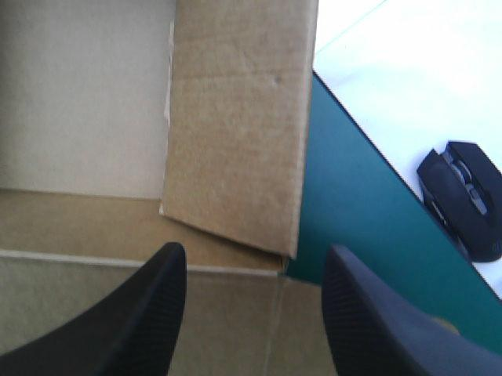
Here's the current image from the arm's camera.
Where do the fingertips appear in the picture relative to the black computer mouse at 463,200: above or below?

below

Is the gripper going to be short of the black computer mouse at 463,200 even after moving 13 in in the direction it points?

no

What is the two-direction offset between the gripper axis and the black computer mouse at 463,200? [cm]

16.8 cm to the right; 5.9 cm down

